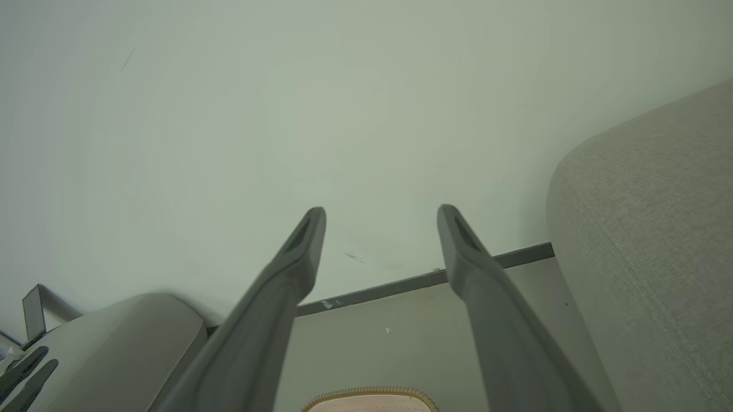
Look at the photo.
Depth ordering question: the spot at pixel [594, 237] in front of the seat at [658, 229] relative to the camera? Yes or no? No
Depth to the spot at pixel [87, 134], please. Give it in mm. Roughly 648 mm
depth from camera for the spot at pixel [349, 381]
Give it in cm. Roughly 66.2 cm
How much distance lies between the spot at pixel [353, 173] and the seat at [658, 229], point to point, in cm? Roughly 46.3 cm
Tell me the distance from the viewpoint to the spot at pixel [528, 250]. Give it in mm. Roughly 636 mm
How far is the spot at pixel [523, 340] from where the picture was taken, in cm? Roughly 6.0 cm
